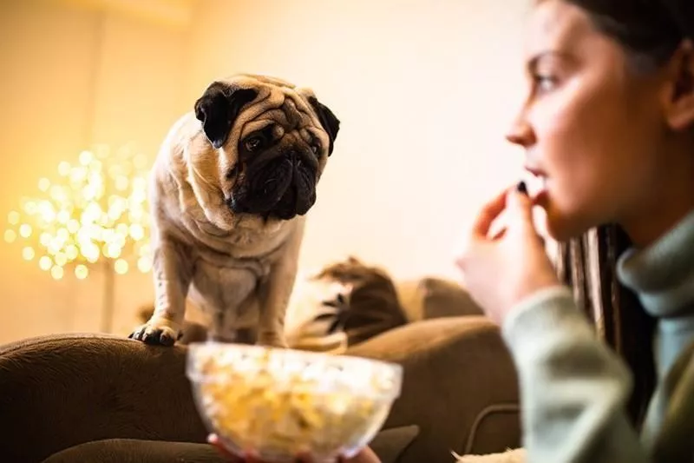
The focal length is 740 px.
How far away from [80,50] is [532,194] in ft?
9.15

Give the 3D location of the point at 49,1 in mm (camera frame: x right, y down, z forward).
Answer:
(-1230, -949, 3055)

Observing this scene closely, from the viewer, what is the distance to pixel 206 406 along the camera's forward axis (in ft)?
2.04

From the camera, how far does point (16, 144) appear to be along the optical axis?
3012mm

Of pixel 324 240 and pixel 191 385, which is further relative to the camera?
pixel 324 240

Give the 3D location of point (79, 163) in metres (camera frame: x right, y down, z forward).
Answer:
(-1.10, -0.28, 3.04)

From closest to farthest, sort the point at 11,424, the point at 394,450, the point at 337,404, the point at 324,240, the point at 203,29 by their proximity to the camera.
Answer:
the point at 337,404
the point at 11,424
the point at 394,450
the point at 324,240
the point at 203,29

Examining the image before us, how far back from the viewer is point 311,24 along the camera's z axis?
230 centimetres

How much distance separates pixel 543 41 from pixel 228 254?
558 millimetres

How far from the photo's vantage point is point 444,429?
132 centimetres

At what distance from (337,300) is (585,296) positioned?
2.41 feet

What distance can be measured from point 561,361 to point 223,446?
0.95ft

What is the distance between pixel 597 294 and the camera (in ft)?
3.13

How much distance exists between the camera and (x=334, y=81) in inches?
81.7

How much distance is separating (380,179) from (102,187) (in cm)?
128

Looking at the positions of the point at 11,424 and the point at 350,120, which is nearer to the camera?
the point at 11,424

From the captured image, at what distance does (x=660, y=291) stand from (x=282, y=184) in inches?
18.9

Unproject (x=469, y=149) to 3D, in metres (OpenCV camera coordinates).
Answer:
(0.32, -0.22, 1.96)

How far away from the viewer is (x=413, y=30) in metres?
2.11

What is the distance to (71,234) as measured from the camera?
2.79m

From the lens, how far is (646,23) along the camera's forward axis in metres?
0.62

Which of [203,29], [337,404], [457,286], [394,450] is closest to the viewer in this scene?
[337,404]

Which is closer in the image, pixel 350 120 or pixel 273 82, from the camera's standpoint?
pixel 273 82
